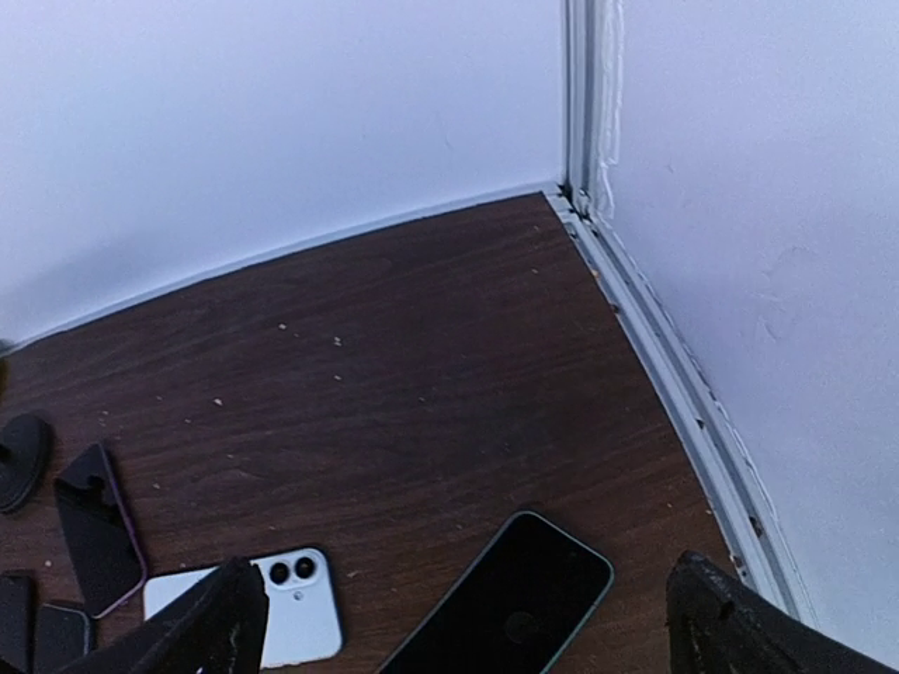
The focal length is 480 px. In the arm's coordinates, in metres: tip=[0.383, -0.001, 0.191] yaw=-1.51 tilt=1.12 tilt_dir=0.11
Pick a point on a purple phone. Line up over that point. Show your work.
Purple phone: pixel (101, 537)
Where the gripper would land: (502, 637)
Error right in the picture ≈ -0.305 m
Error up in the picture ≈ 0.044 m
Picture right, in the arm's axes = (cos(yaw), sin(yaw)) = (cos(-1.51), sin(-1.51)) = (0.061, -0.998)
Picture up, in the arm's axes = (-sin(yaw), cos(yaw)) = (0.998, 0.061)
Move = error right × picture right + error up × picture up = -0.305 × (0.061, -0.998) + 0.044 × (0.998, 0.061) = (0.025, 0.307) m
New position = tip + move = (0.383, -0.001) + (0.025, 0.307) = (0.408, 0.306) m
Distance to move = √(0.025² + 0.307²) = 0.308 m
Lined up before the move (within 0.02 m)? 0.308 ≥ 0.02, so no
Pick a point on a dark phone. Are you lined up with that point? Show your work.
Dark phone: pixel (510, 617)
Where the gripper would land: (502, 637)
Error right in the picture ≈ 0.005 m
Error up in the picture ≈ 0.012 m
Picture right, in the arm's axes = (cos(yaw), sin(yaw)) = (cos(-1.51), sin(-1.51)) = (0.061, -0.998)
Picture up, in the arm's axes = (-sin(yaw), cos(yaw)) = (0.998, 0.061)
Move = error right × picture right + error up × picture up = 0.005 × (0.061, -0.998) + 0.012 × (0.998, 0.061) = (0.012, -0.004) m
New position = tip + move = (0.383, -0.001) + (0.012, -0.004) = (0.395, -0.005) m
Distance to move = √(0.012² + (-0.004)²) = 0.013 m
Lined up (within 0.02 m)? 0.013 < 0.02, so yes
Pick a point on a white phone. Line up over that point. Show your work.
White phone: pixel (304, 632)
Where the gripper would land: (502, 637)
Error right in the picture ≈ -0.115 m
Error up in the picture ≈ 0.000 m
Picture right, in the arm's axes = (cos(yaw), sin(yaw)) = (cos(-1.51), sin(-1.51)) = (0.061, -0.998)
Picture up, in the arm's axes = (-sin(yaw), cos(yaw)) = (0.998, 0.061)
Move = error right × picture right + error up × picture up = -0.115 × (0.061, -0.998) + 0.000 × (0.998, 0.061) = (-0.007, 0.115) m
New position = tip + move = (0.383, -0.001) + (-0.007, 0.115) = (0.376, 0.114) m
Distance to move = √((-0.007)² + 0.115²) = 0.115 m
Lined up before the move (within 0.02 m)? 0.115 ≥ 0.02, so no
